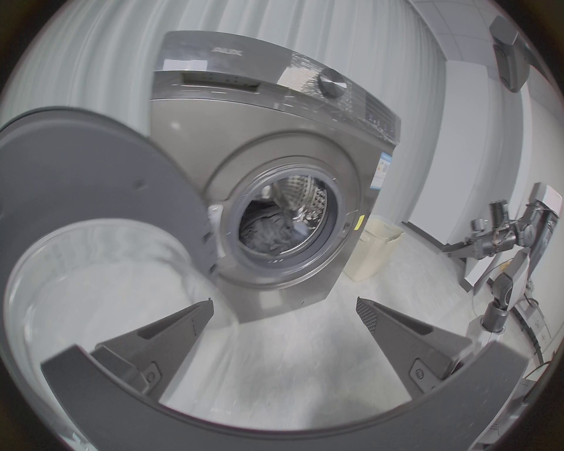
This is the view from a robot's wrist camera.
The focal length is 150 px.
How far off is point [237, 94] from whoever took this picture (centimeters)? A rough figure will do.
18 centimeters
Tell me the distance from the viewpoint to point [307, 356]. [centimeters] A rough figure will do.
48 centimeters
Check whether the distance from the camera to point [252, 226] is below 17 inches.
no
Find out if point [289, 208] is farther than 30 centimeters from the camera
yes
